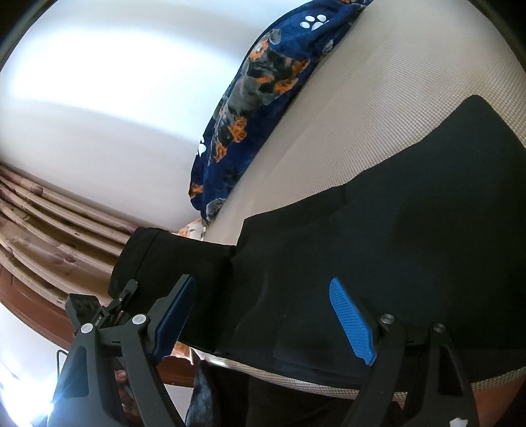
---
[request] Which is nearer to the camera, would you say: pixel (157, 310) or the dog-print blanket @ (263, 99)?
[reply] pixel (157, 310)
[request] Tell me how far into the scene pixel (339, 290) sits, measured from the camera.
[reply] 96 millimeters
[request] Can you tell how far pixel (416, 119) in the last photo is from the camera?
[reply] 126 millimeters
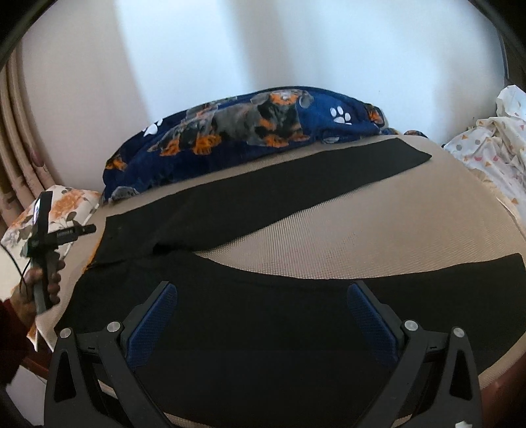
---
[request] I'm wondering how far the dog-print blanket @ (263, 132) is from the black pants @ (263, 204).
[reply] 205 millimeters
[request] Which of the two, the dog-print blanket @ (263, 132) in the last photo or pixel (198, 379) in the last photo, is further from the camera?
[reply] the dog-print blanket @ (263, 132) in the last photo
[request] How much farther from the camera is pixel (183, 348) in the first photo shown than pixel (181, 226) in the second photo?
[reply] 294 millimeters
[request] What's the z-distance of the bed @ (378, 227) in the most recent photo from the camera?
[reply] 262 millimeters
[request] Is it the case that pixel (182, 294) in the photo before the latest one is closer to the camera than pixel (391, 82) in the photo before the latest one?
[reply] yes
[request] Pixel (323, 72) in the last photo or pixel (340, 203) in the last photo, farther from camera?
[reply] pixel (323, 72) in the last photo
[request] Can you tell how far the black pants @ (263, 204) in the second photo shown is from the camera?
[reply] 353 millimeters
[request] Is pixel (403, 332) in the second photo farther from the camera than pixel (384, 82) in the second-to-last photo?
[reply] no
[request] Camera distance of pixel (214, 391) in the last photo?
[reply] 143 millimeters
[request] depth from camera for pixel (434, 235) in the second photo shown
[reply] 222 millimeters
